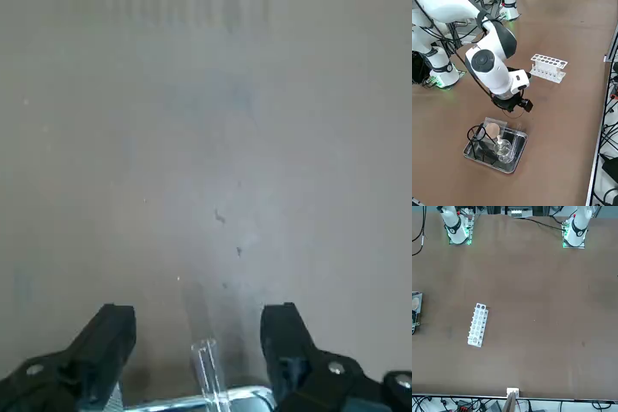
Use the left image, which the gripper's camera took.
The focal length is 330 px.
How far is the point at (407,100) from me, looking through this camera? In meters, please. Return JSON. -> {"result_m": 0.325}
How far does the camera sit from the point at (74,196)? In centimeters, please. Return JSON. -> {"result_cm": 30.7}
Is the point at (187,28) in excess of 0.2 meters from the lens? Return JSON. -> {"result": true}
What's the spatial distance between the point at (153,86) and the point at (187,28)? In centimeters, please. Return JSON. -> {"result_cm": 7.6}
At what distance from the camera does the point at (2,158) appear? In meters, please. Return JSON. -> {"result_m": 0.318}
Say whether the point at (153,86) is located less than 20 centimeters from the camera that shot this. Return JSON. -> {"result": false}
